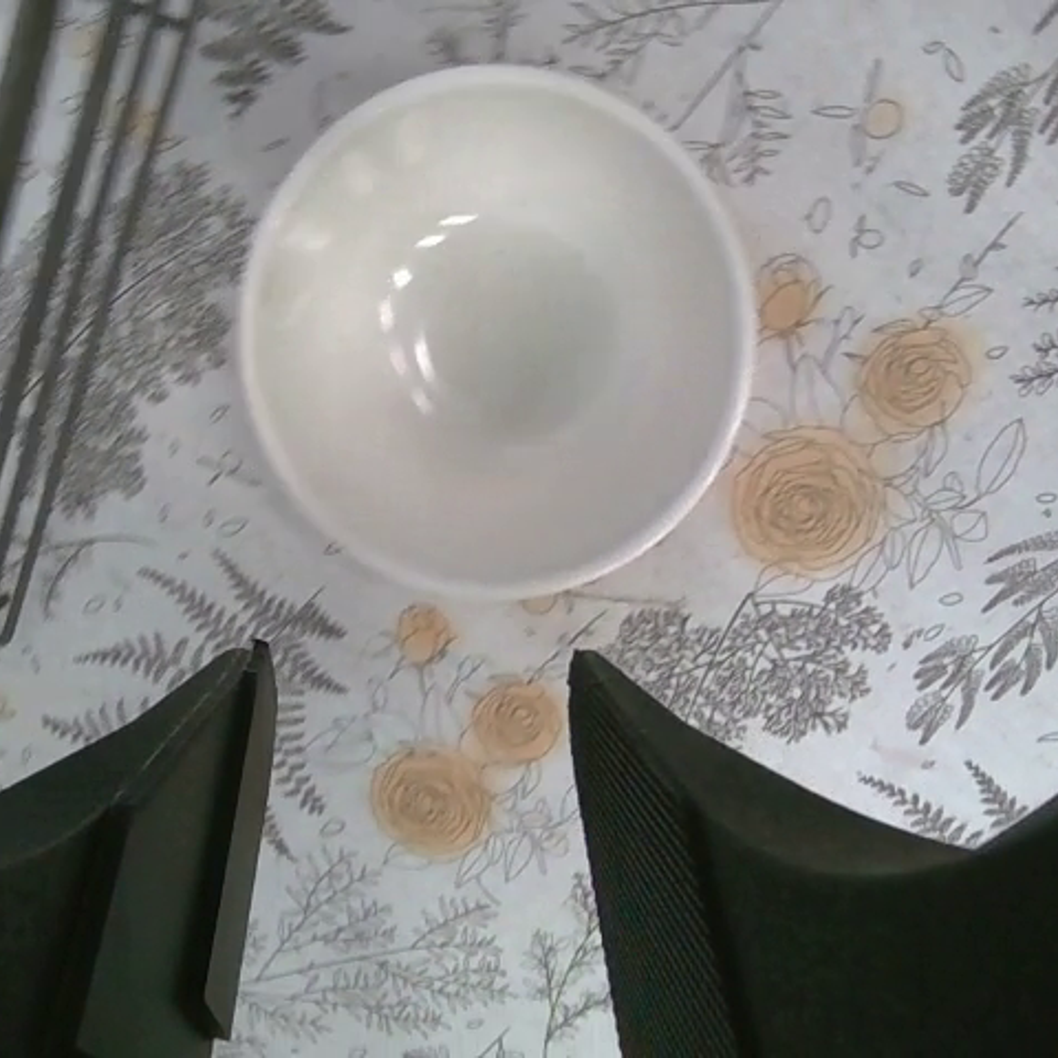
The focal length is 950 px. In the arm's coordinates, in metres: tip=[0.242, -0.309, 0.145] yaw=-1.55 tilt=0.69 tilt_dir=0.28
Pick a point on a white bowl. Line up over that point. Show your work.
White bowl: at (499, 351)
Where the gripper would land: (510, 518)
Gap right in the picture ≈ -0.005 m
Gap up in the picture ≈ 0.045 m
Picture right, in the arm's axes = (cos(yaw), sin(yaw)) = (cos(-1.55), sin(-1.55)) = (0.021, -1.000)
Picture up, in the arm's axes = (-sin(yaw), cos(yaw)) = (1.000, 0.021)
Move = gap right × picture right + gap up × picture up = -0.005 × (0.021, -1.000) + 0.045 × (1.000, 0.021) = (0.045, 0.006) m
Goal = tip + move = (0.242, -0.309) + (0.045, 0.006) = (0.287, -0.303) m
Distance to move = √(0.045² + 0.006²) = 0.045 m
Already lined up (within 0.02 m)? 0.045 ≥ 0.02, so no
